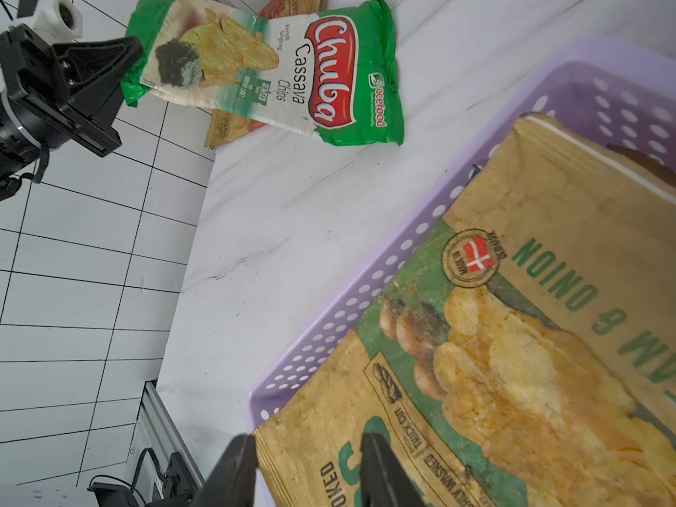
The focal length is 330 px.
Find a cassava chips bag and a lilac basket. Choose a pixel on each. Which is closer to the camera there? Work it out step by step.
Cassava chips bag: at (305, 73), depth ≈ 32.1 cm
Lilac basket: at (621, 96), depth ≈ 15.6 cm
Compare the depths: 15.6 < 32.1
Answer: lilac basket
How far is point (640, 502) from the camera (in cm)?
12.6
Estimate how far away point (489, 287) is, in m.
0.166
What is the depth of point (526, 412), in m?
0.152
